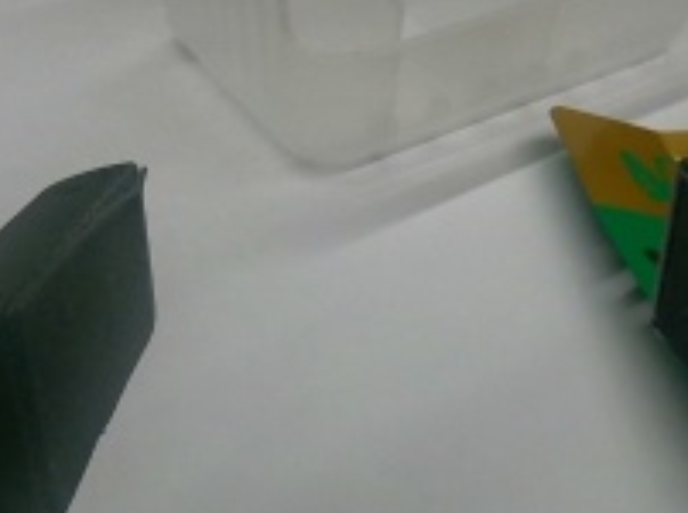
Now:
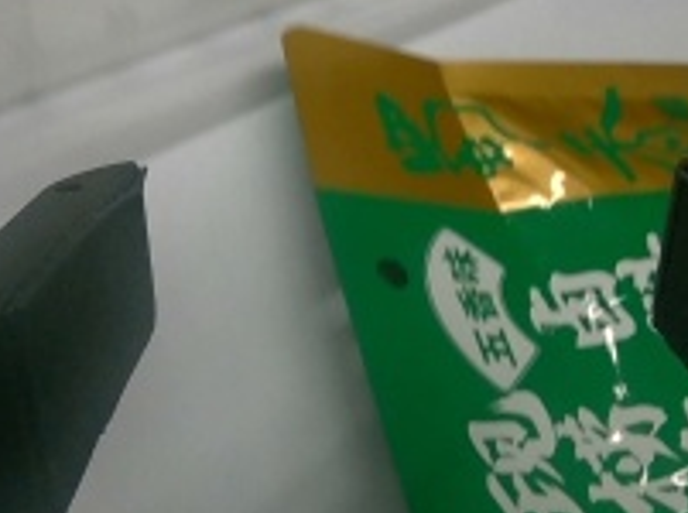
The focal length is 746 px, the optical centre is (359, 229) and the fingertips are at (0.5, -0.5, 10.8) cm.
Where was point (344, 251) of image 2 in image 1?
[621, 244]
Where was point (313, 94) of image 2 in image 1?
[579, 149]
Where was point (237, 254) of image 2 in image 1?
[534, 253]
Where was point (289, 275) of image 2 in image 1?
[574, 266]
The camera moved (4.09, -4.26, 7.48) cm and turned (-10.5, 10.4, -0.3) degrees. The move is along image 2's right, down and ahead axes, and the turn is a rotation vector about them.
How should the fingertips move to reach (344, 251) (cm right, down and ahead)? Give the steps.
In image 1: (621, 244)
Lens distortion: small
Without the rotation = (621, 244) rotated by (10.5, -10.4, 0.3) degrees = (479, 109)
Disparity in y = 109 - 251 = -142 px
Pixels from centre = 109 - 229 = -120 px
Depth = (focal length · move down - pixels from centre · move ahead) / disparity = (746 · (-4.26) - (-120) · 7.48) / (-142) = (-3177.96 - (-897.6)) / (-142) = -2280.36 / (-142) = 16.1 cm
Right of the camera = (x - centre x) · depth / focal length = (344 - 359) · 16.1 / 746 = -0.3 cm
Down from the camera = (y - centre y) · depth / focal length = (251 - 229) · 16.1 / 746 = 0.5 cm
From the fingertips = (right, down, depth) - fingertips = (-0.3, 0.5, 16.1) - (0.5, -0.5, 10.8) = (-0.8, 1.0, 5.3) cm
Between the fingers? no
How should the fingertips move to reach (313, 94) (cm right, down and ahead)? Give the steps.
In image 1: (579, 149)
Lens distortion: small
Without the rotation = (579, 149) rotated by (10.5, -10.4, 0.3) degrees = (444, 12)
Disparity in x = 444 - 313 = 131 px
Pixels from centre = 444 - 359 = 85 px
Depth = (focal length · move right - pixels from centre · move ahead) / disparity = (746 · 4.09 - 85 · 7.48) / 131 = (3051.14 - 635.8) / 131 = 2415.34 / 131 = 18.4 cm
Right of the camera = (x - centre x) · depth / focal length = (313 - 359) · 18.4 / 746 = -1.1 cm
Down from the camera = (y - centre y) · depth / focal length = (94 - 229) · 18.4 / 746 = -3.3 cm
From the fingertips = (right, down, depth) - fingertips = (-1.1, -3.3, 18.4) - (0.5, -0.5, 10.8) = (-1.6, -2.8, 7.6) cm
Between the fingers? no
